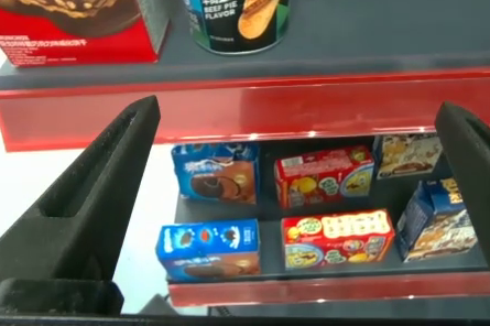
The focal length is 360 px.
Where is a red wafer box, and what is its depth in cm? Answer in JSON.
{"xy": [338, 238], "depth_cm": 48.3}
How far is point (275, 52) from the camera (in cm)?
23.2
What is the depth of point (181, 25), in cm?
25.3
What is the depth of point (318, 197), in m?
0.596
